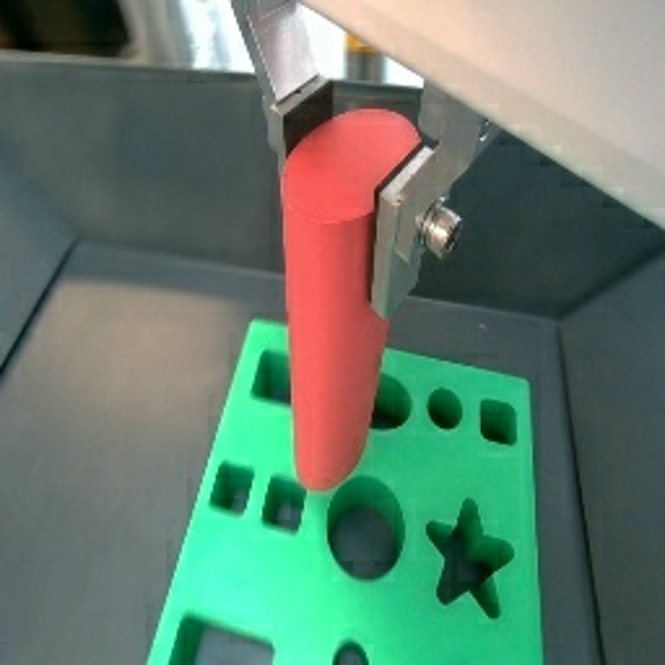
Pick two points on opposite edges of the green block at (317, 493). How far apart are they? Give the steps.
Physical size ≈ 23.3 cm
Edges: (201, 493), (533, 493)
Apparent size = 533 − 201 = 332 px
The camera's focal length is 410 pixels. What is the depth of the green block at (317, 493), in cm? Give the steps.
Distance = focal length × physical size / apparent size = 410 × 23.3 / 332 = 28.8 cm
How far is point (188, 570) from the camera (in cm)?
26.5
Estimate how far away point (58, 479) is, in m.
0.346
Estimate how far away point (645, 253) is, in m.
0.340
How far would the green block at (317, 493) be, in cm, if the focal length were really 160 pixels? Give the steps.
Distance = focal length × physical size / apparent size = 160 × 23.3 / 332 = 11.2 cm
